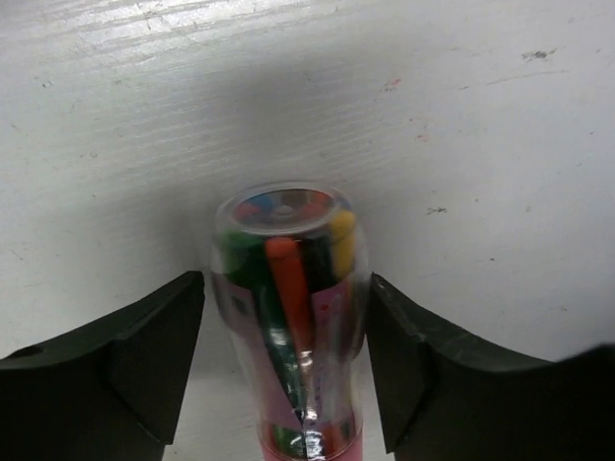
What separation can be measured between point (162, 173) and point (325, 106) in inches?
2.32

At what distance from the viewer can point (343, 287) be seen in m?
0.117

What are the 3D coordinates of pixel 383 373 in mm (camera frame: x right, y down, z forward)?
(22, 41, 115)

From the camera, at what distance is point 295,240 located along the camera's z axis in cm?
10.7

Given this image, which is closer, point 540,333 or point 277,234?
point 277,234

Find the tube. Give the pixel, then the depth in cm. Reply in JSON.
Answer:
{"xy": [288, 324], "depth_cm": 11.5}

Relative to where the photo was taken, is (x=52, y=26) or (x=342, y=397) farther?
(x=342, y=397)

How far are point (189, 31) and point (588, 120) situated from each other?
0.471 ft

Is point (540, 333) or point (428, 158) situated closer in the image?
point (428, 158)

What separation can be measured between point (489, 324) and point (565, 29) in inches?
4.73

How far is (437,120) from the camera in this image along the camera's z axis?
140mm

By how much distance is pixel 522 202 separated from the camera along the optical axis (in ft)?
0.522

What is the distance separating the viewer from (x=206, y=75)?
0.123 m

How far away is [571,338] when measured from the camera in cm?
19.6

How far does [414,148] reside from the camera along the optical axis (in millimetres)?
143

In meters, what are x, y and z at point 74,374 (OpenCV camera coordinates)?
(-0.039, 0.024, 0.064)

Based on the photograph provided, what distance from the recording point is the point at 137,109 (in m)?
0.123

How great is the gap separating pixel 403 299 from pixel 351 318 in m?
0.020
